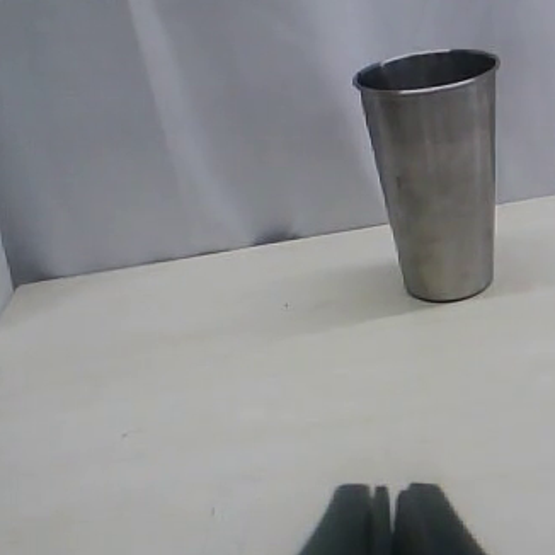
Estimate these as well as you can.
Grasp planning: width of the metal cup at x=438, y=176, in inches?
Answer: 2.9 in or so.
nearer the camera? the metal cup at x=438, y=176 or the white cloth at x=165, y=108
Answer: The metal cup is closest.
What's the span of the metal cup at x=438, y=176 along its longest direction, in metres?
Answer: 0.163 m, roughly.
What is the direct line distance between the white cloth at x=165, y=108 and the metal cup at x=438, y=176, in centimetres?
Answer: Just about 23.7 cm.
